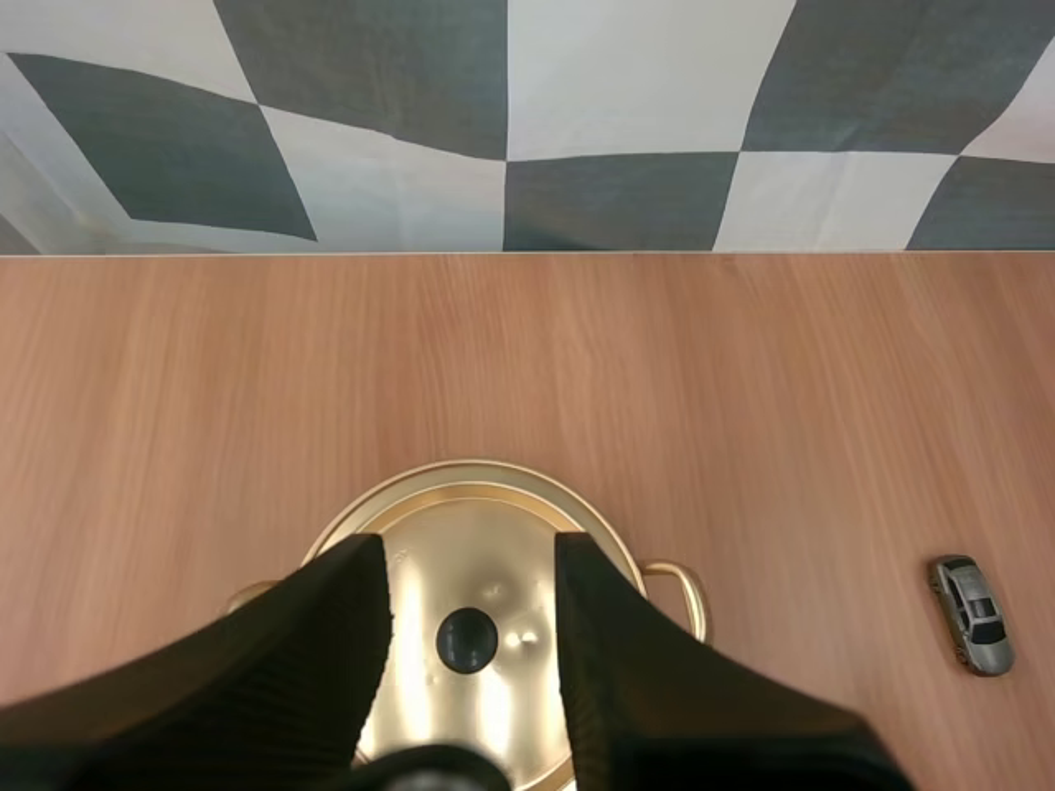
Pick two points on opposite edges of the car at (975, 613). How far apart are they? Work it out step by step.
Actual span ~ 2.9 cm
Edge pixels: (948, 624), (997, 606)
Apparent span = sqrt((997 - 948)**2 + (624 - 606)**2) = 52 px
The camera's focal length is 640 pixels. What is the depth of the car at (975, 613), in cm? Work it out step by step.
Depth = focal length * actual span / apparent span = 640 * 2.9 / 52 = 35.7 cm
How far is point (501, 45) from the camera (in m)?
0.35
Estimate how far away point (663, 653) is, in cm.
7.1
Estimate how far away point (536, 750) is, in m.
0.28
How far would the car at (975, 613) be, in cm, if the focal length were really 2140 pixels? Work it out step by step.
Depth = focal length * actual span / apparent span = 2140 * 2.9 / 52 = 119.3 cm
